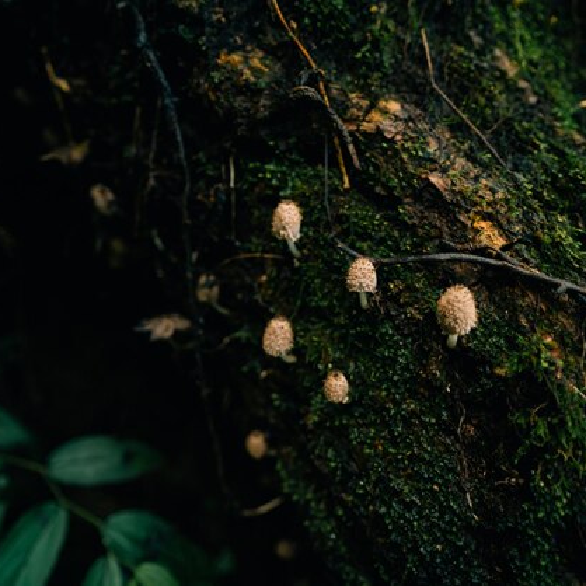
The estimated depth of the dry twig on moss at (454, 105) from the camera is 23.2 centimetres.
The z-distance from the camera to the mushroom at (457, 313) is 19.1 centimetres.
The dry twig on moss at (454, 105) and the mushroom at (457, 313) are 9.8 centimetres apart.
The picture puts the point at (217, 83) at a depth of 22.8 centimetres.
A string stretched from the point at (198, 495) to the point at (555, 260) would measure 25.9 centimetres.
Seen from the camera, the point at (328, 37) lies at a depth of 22.8 centimetres.
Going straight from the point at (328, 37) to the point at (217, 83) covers 5.1 centimetres.
